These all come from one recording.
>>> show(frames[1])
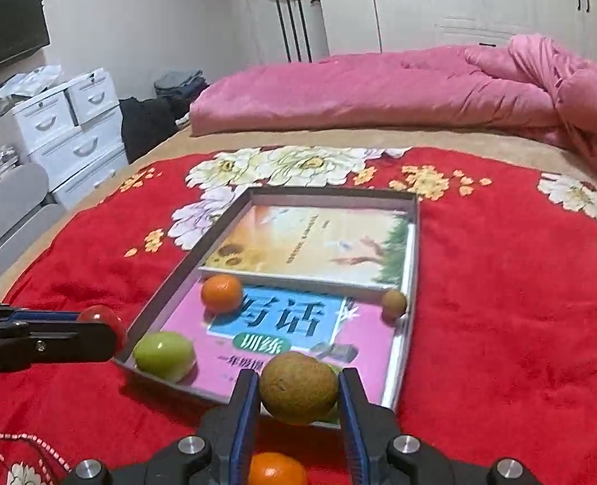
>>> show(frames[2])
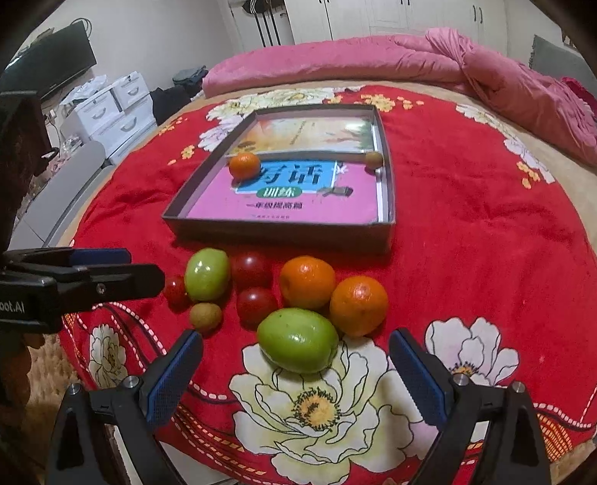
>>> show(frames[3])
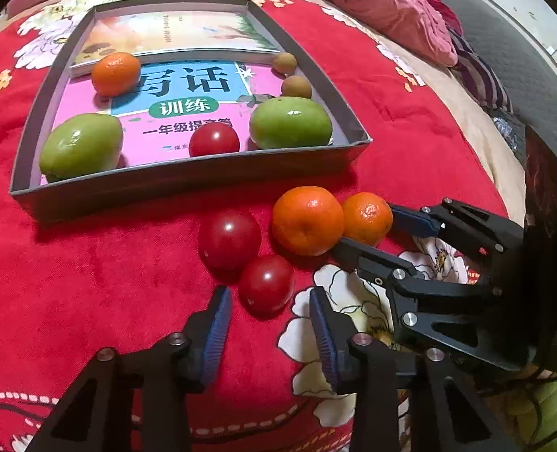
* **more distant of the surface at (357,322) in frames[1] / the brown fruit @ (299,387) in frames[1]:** the surface at (357,322) in frames[1]
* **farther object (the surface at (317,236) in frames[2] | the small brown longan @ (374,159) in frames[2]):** the small brown longan @ (374,159) in frames[2]
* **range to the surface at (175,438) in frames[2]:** 0.125 m
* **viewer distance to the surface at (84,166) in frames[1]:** 1.327 m
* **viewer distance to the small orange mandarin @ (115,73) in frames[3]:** 0.118 m
